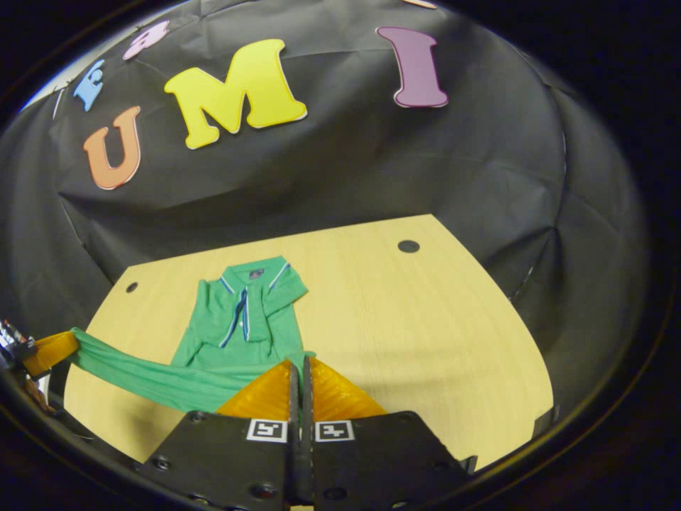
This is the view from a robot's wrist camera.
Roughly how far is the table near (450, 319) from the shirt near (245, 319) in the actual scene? Best guess: 0.370 m.
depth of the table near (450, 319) Maybe 0.360 m.
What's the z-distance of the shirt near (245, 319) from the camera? About 0.371 m.
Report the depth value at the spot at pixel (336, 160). I'd estimate 0.529 m.
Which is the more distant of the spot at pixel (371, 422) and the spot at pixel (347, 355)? The spot at pixel (347, 355) lies farther out.
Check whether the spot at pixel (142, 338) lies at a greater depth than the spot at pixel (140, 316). no
